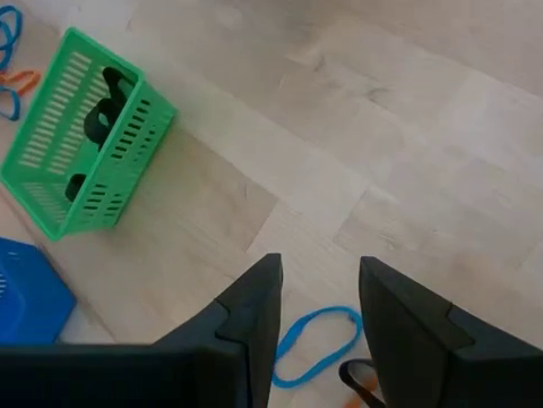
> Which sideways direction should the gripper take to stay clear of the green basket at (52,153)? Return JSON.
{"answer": "right"}
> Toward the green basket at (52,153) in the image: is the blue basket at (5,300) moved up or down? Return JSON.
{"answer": "up"}
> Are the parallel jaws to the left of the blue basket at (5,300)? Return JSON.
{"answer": false}
